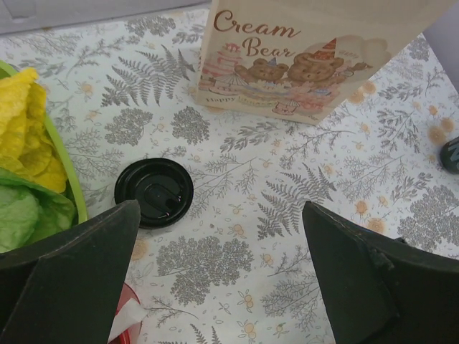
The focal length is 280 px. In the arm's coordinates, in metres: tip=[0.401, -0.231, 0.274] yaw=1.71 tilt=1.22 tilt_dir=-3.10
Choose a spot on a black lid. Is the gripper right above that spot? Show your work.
Black lid: pixel (156, 182)
Where the gripper would land: (180, 245)
Error right in the image ≈ -0.037 m
Error up in the image ≈ 0.076 m
Image right, in the arm's axes = (cos(yaw), sin(yaw)) = (cos(1.71), sin(1.71)) = (-0.139, 0.990)
Image up, in the arm's axes = (-sin(yaw), cos(yaw)) = (-0.990, -0.139)
Move = error right × image right + error up × image up = -0.037 × (-0.139, 0.990) + 0.076 × (-0.990, -0.139) = (-0.070, -0.047) m
Goal = tip + move = (0.401, -0.231) + (-0.070, -0.047) = (0.331, -0.278) m
Length of the move = √((-0.070)² + (-0.047)²) = 0.084 m
Lined up (within 0.02 m)? 0.084 ≥ 0.02, so no
